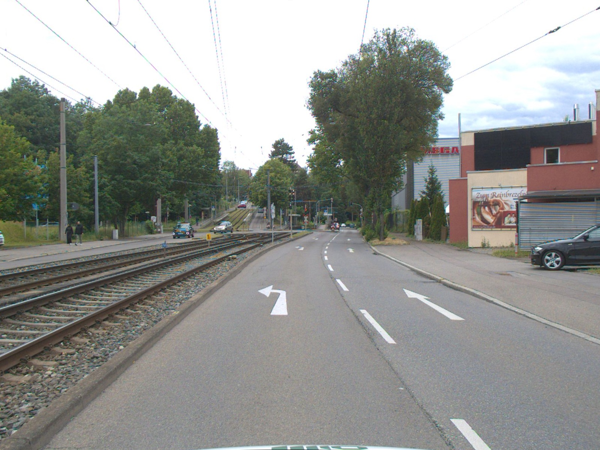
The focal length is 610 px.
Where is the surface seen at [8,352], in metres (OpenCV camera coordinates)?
(-3.51, 1.46, 7.23)

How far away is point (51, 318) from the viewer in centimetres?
970

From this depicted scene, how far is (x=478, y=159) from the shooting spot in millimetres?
39342

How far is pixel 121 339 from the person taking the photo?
25.0 feet

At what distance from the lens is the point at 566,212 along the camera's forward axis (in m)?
25.8

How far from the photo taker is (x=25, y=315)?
9802mm

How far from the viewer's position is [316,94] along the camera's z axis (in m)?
49.0

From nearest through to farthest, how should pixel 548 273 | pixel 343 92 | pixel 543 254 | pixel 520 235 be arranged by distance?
pixel 548 273 < pixel 543 254 < pixel 520 235 < pixel 343 92

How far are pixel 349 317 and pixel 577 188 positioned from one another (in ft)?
72.9

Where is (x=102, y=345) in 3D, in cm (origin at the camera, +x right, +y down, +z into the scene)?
(-237, 138, 723)

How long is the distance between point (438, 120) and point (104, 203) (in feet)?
109

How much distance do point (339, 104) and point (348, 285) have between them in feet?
115

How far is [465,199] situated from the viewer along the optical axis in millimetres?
37513

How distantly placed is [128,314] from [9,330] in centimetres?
200

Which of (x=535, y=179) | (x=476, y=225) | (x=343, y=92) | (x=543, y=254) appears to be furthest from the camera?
(x=343, y=92)

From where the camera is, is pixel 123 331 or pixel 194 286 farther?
pixel 194 286

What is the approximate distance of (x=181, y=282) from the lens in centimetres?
1518

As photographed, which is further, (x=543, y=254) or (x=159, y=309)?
(x=543, y=254)

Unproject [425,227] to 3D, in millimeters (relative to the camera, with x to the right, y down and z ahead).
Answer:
(10016, 165, 48444)

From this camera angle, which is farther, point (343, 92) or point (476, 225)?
point (343, 92)

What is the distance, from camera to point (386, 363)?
21.9 ft

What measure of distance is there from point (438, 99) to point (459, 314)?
3844 cm

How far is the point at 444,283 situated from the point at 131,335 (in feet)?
36.0
